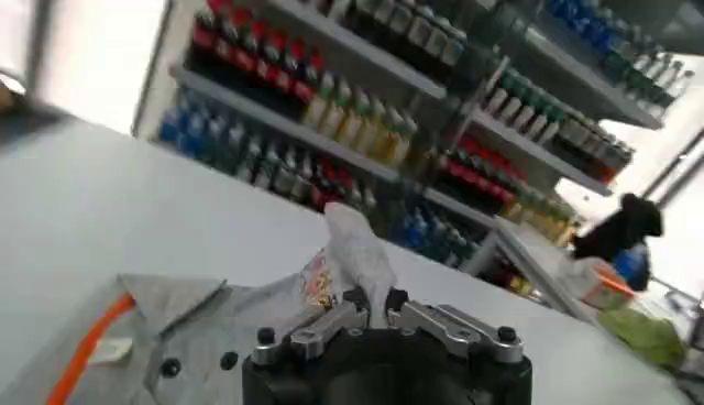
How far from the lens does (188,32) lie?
3.853 ft

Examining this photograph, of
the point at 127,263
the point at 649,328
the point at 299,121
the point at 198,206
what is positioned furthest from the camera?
the point at 299,121

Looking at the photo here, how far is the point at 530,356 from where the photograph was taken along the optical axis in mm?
601

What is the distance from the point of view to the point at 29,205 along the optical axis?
351mm

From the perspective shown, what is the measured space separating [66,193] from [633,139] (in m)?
2.65

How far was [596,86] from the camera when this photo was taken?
4.681 ft

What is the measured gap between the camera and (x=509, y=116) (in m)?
1.46

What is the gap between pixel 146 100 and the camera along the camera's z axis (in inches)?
44.22

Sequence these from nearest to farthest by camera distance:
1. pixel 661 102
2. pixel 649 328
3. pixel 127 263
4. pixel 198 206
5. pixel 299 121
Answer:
pixel 127 263
pixel 198 206
pixel 649 328
pixel 299 121
pixel 661 102

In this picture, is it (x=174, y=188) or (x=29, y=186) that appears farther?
(x=174, y=188)

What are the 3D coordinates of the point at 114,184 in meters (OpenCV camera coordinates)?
(-0.292, -0.028, 0.441)

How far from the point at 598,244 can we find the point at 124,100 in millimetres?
2239

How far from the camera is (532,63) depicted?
159.1 centimetres

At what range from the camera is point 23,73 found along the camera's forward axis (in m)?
1.64

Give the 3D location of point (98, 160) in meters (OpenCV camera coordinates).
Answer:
(-0.328, -0.061, 0.463)

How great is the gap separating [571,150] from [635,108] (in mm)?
289

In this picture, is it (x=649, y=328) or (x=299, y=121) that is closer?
(x=649, y=328)

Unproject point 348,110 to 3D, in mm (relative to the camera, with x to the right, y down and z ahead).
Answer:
(-19, -358, 1347)

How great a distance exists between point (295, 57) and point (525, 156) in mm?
1267

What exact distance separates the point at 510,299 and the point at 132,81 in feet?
6.04

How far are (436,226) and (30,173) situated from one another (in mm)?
1410

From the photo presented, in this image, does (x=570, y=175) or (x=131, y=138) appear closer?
(x=131, y=138)

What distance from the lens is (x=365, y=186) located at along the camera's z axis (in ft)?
5.22
